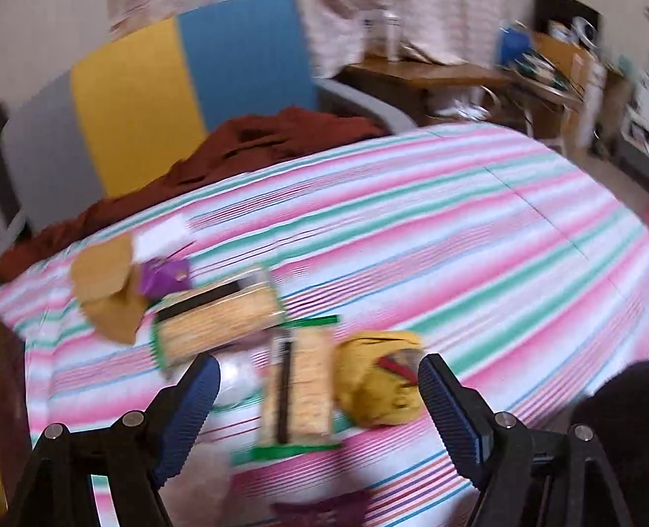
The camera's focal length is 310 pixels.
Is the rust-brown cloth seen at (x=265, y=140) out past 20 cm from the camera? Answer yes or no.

yes

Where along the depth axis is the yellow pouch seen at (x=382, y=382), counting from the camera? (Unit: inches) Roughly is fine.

6 in

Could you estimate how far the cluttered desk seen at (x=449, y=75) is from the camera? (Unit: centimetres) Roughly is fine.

78 cm

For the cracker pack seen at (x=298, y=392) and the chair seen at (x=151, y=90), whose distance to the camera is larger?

the chair

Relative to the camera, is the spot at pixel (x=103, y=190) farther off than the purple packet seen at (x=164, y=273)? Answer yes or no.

yes

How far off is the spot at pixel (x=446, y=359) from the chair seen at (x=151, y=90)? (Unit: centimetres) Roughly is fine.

96 cm

